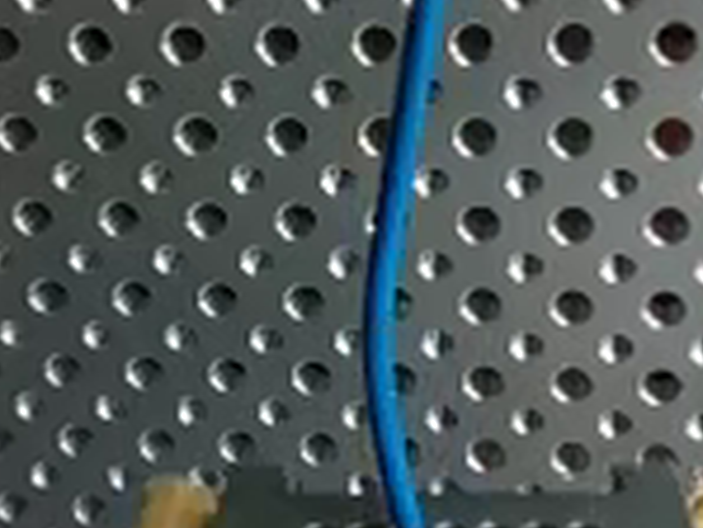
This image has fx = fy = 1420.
> Which is at a greater distance from the camera, pixel x=172, y=516 or pixel x=318, y=91?
Pixel x=318, y=91
> Which is at a greater distance from the camera, pixel x=559, y=520 or pixel x=120, y=77?
Pixel x=120, y=77
> What's the distance from my viewpoint to pixel x=342, y=219? Answer in centimetres.
Around 30.8 cm
> Give me the range from the camera to pixel x=7, y=162. Answer in centimetres.
Around 31.7 cm
> Camera distance of pixel x=516, y=337? Answer in centimetres.
Around 31.4 cm
> If I drew a straight line from pixel x=172, y=516 to pixel x=342, y=219, how long would it be? Answer in centimetres.
Around 18.7 cm
